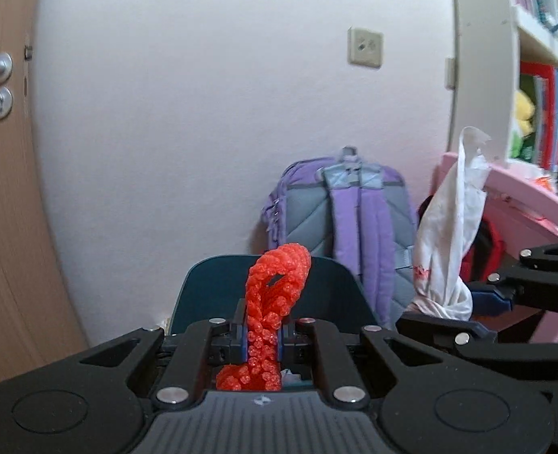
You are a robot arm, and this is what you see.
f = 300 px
[request] How far is it from the spot at x=507, y=293 over to the spot at x=370, y=278?
Options: 0.938 m | 0.222 m | 0.457 m | 1.926 m
[reply] 0.457 m
[request] How much distance separates the camera from the spot at x=100, y=181?
Options: 0.562 m | 0.313 m | 0.174 m
[reply] 0.562 m
[request] Which would the camera see as farther away: the spot at x=507, y=293 or the spot at x=370, y=278?
Options: the spot at x=507, y=293 | the spot at x=370, y=278
[reply] the spot at x=370, y=278
